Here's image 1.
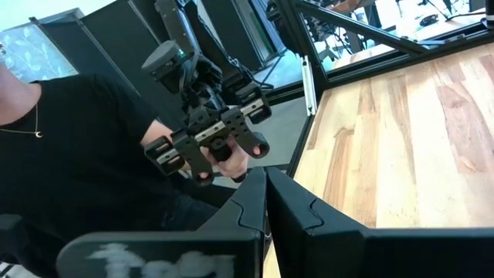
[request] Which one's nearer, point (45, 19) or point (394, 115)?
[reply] point (394, 115)
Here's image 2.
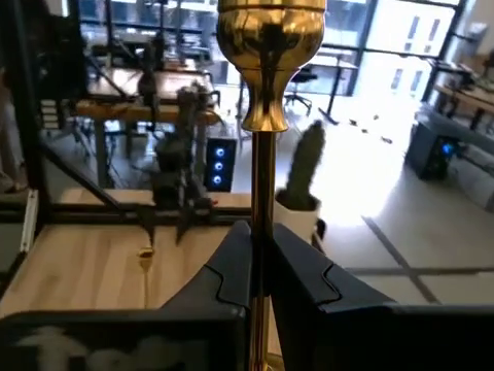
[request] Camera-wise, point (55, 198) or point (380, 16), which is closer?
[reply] point (55, 198)
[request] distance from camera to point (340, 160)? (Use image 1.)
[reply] ~17.0 inches
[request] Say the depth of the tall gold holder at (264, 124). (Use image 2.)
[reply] ~3.5 inches
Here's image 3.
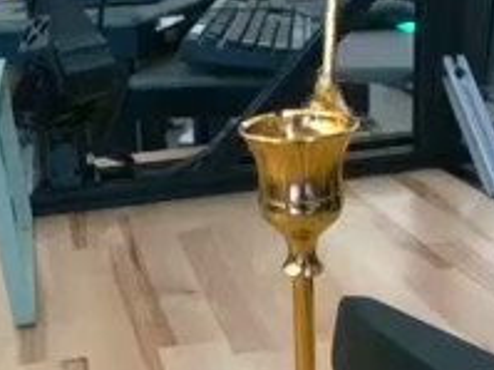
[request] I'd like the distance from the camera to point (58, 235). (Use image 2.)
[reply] ~33.6 inches
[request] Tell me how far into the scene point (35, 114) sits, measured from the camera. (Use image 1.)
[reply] ~21.5 inches
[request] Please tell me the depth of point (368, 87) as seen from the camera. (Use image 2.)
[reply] ~197.0 inches
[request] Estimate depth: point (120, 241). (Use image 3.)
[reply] ~27.7 inches
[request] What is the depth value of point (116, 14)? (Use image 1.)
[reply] ~104.9 inches
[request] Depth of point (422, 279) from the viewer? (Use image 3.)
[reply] ~24.2 inches
